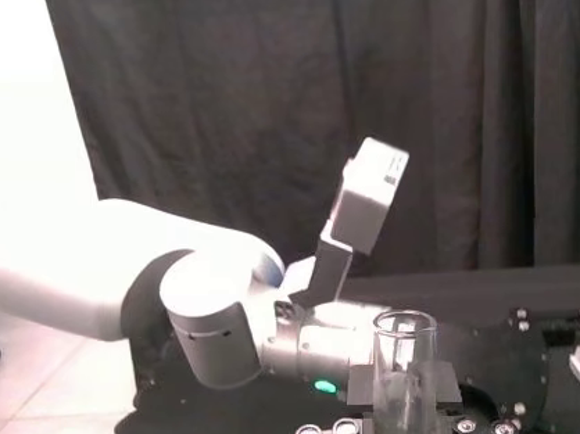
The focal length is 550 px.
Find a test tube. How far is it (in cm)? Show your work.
Position in the image: (405, 347)
Edges: (373, 401), (435, 400)
Apparent size = sqrt((435 - 373)^2 + (401 - 400)^2) = 62 px
Physical size ≈ 1.7 cm
Depth = focal length * physical size / apparent size = 550 * 1.7 / 62 = 15.1 cm
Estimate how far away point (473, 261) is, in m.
1.140
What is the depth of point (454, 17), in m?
1.038
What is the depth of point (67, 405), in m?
1.609
